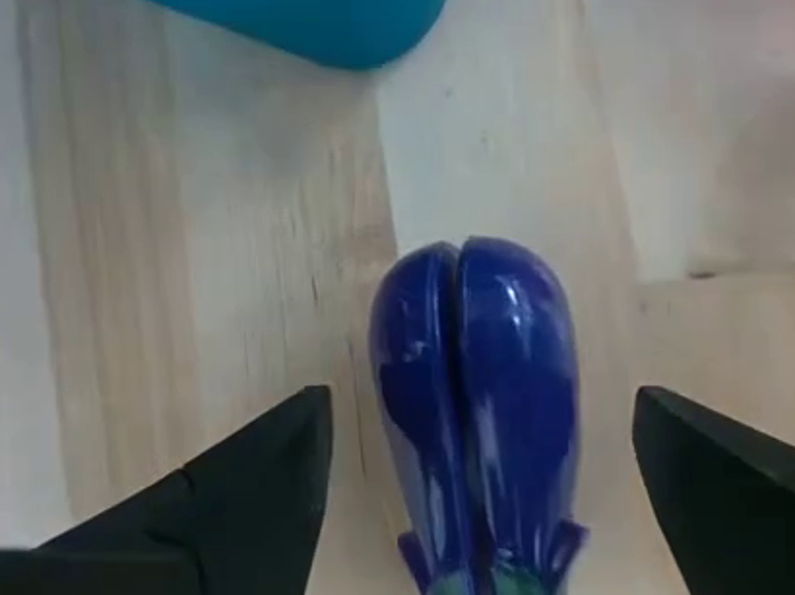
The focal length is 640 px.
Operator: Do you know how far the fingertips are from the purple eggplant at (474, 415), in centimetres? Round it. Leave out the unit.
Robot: 2
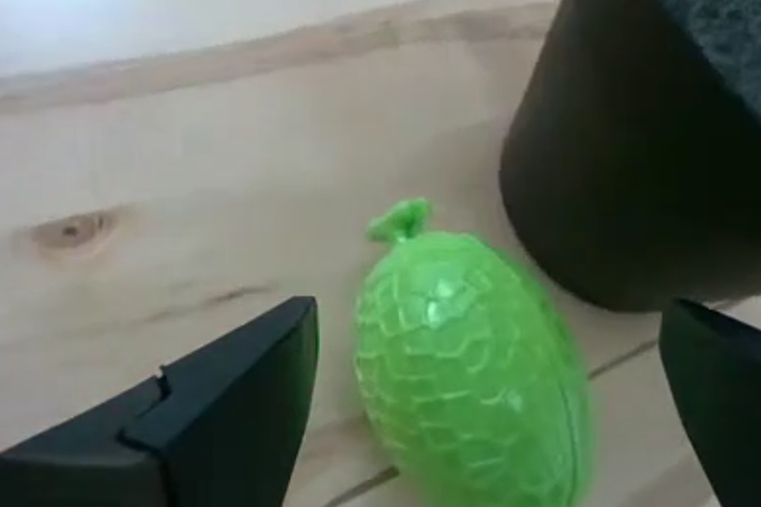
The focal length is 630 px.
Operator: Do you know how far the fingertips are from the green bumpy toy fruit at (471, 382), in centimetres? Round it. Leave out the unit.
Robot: 2
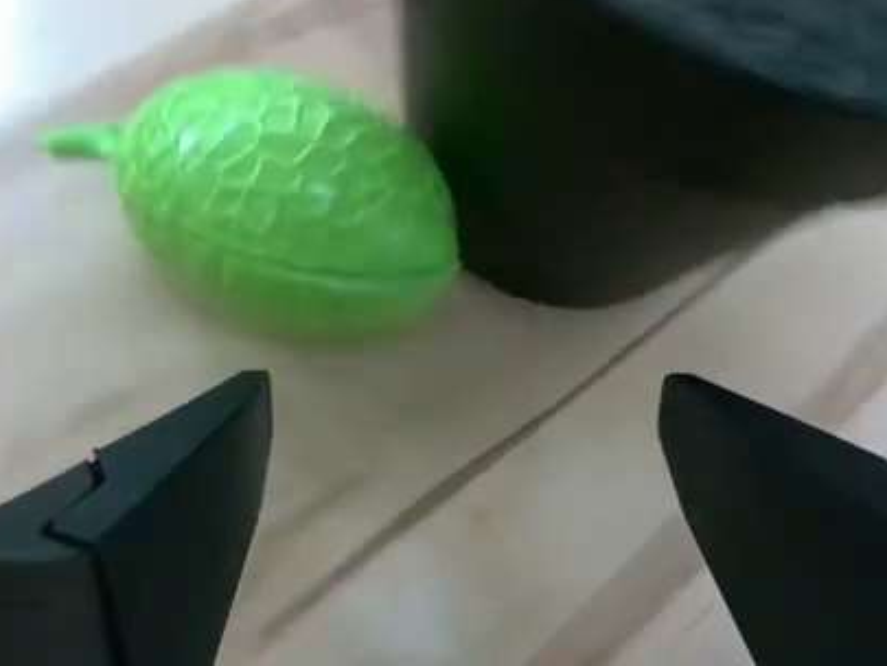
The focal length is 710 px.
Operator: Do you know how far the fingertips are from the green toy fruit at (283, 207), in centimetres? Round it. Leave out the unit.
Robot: 6
